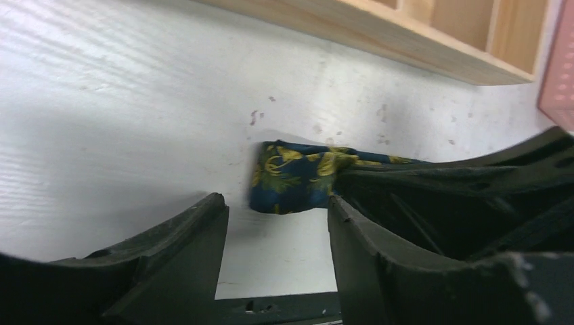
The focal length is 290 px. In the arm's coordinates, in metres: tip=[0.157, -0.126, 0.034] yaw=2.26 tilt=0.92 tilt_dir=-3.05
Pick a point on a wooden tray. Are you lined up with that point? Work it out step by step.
Wooden tray: at (467, 33)
Spot straight below the gripper: (254, 191)
Offset right in the picture: about 0.166 m
Offset up in the picture: about 0.106 m
Picture right, in the arm's axes = (cos(yaw), sin(yaw)) = (cos(2.26), sin(2.26)) = (-0.636, 0.772)
Picture up, in the arm's axes = (-sin(yaw), cos(yaw)) = (-0.772, -0.636)
Move = offset right * picture right + offset up * picture up = 0.166 * (-0.636, 0.772) + 0.106 * (-0.772, -0.636) = (-0.187, 0.061) m
New position = tip + move = (0.157, -0.126) + (-0.187, 0.061) = (-0.030, -0.065) m
Distance to move = sqrt((-0.187)^2 + 0.061^2) = 0.197 m
Lined up (within 0.02 m)? 0.197 >= 0.02, so no
